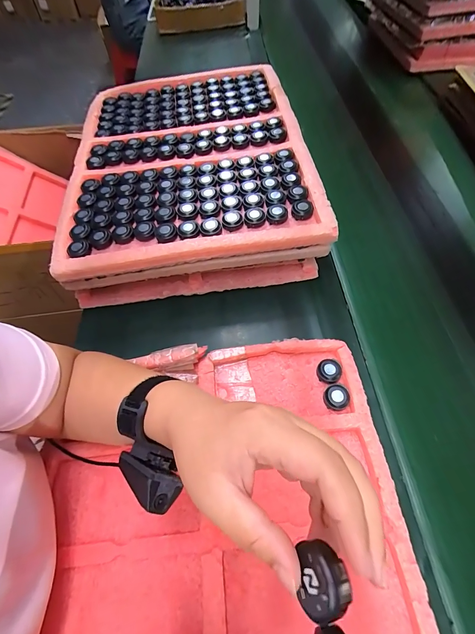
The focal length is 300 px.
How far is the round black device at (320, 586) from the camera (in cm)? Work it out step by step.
Opposite edges: (321, 539), (323, 633)
Physical span ≈ 4.3 cm
Span in the image = √((323 − 321)² + (633 − 539)²) = 94 px
Depth = focal length × physical span ÷ span in the image = 300 × 4.3 ÷ 94 = 13.7 cm
